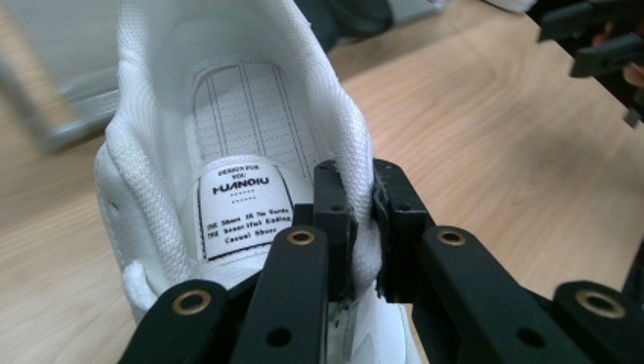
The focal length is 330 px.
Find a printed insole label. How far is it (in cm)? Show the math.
Location: (245, 210)
Edges: (196, 215), (286, 189)
Size in pixels = √((286 − 196)² + (215 − 189)²) = 94 px
Physical size ≈ 3.6 cm
Depth = focal length × physical size ÷ size in pixels = 330 × 3.6 ÷ 94 = 12.6 cm
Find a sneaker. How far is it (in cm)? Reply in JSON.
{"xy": [228, 137], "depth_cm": 15.7}
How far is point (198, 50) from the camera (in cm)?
15.8
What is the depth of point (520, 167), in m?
0.352
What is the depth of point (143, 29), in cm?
11.9
